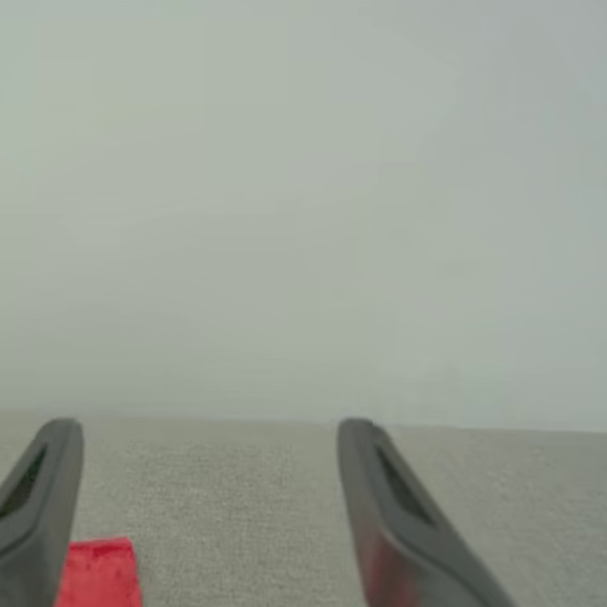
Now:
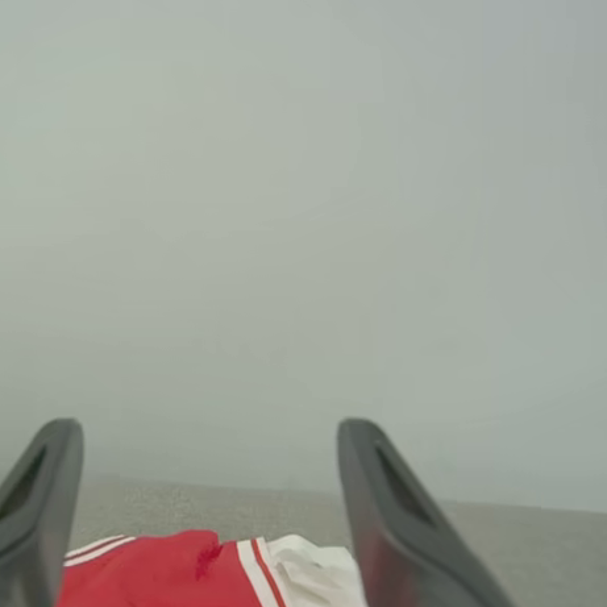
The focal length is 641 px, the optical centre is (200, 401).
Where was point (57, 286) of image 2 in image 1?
[51, 223]
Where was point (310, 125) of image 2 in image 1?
[309, 36]
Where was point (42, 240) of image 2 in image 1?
[34, 174]
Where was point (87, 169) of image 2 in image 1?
[76, 95]
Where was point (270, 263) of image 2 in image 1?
[272, 189]
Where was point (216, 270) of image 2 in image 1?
[216, 198]
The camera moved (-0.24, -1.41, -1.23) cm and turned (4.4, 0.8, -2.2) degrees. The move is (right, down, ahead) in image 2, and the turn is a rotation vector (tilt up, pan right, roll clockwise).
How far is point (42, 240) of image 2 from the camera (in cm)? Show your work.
Same point in image 1: (34, 174)
Lens distortion: small
Without the rotation = (34, 174) rotated by (-4.4, -0.8, 2.2) degrees = (36, 221)
Shift in y = 221 − 240 = -19 px
Pixels from centre = 221 − 401 = -180 px
Depth = (focal length × move down − pixels from centre × move ahead) ÷ shift = (641 × (-1.41) − (-180) × (-1.23)) ÷ (-19) = (-903.81 − 221.4) ÷ (-19) = -1125.21 ÷ (-19) = 59.2 cm
